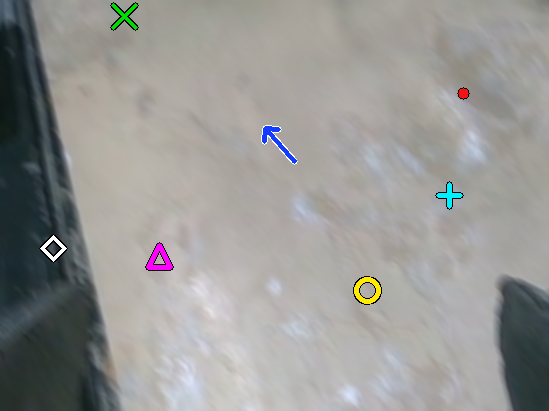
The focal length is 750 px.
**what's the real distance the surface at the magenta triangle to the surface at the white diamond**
0.088 m

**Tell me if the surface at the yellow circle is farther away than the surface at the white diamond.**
no

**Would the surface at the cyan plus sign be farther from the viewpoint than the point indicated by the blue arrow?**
no

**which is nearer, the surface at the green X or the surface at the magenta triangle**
the surface at the magenta triangle

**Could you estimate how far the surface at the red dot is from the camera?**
0.425 m

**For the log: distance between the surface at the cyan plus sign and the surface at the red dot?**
0.065 m

